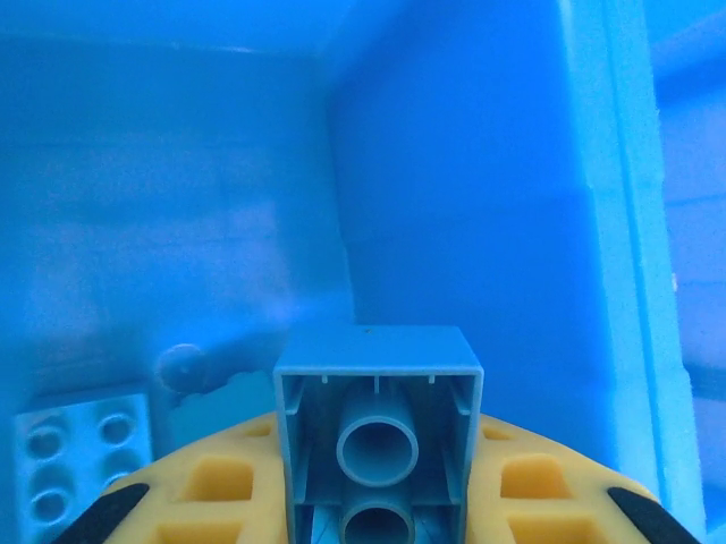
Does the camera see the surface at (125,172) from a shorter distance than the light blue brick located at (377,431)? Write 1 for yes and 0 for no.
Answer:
0
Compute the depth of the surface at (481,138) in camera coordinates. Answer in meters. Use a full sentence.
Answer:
In camera coordinates, the surface at (481,138) has a depth of 0.102 meters.
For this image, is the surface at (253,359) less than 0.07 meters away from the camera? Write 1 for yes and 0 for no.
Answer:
0
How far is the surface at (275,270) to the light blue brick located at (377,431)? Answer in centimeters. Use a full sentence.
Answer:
The vector from the surface at (275,270) to the light blue brick located at (377,431) has a length of 9.8 centimeters.
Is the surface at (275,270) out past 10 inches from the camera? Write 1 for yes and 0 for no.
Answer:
0
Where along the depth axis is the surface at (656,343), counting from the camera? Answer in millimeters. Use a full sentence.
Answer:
Along the camera's viewing axis, the surface at (656,343) is 80 millimeters out.
